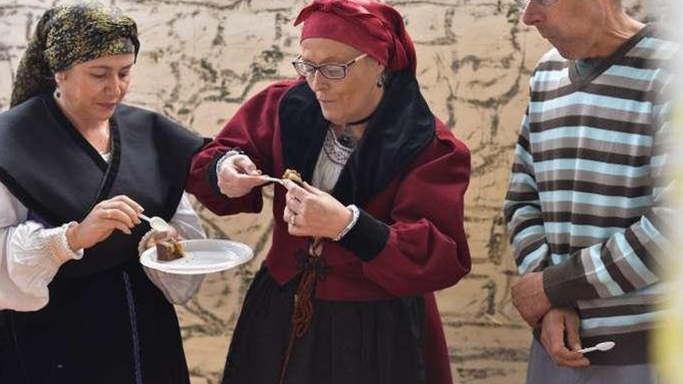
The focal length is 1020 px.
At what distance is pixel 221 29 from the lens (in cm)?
406

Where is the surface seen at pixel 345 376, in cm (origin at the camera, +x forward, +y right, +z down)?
(286, 1, 52)

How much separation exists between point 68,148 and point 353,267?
0.93 meters

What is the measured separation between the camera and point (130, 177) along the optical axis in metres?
3.09

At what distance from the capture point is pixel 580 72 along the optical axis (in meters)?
2.76

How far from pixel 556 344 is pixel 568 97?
67cm

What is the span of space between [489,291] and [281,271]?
1.40 meters

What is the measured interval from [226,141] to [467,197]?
4.27 ft

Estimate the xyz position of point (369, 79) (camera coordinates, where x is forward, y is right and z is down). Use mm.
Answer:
(2813, 76, -309)

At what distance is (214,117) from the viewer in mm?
4111

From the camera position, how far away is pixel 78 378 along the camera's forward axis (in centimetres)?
305

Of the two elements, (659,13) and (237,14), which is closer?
(659,13)

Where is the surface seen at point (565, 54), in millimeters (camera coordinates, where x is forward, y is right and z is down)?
(2728, 595, -365)

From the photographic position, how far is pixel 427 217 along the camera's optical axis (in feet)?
9.24

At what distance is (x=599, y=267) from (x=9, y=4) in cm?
264

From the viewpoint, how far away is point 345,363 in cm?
287

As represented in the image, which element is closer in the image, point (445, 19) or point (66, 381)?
point (66, 381)

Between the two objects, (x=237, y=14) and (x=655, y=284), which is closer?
(x=655, y=284)

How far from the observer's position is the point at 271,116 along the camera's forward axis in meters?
3.05

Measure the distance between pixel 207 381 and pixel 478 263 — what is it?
1.23 meters

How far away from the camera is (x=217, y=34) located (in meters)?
4.06
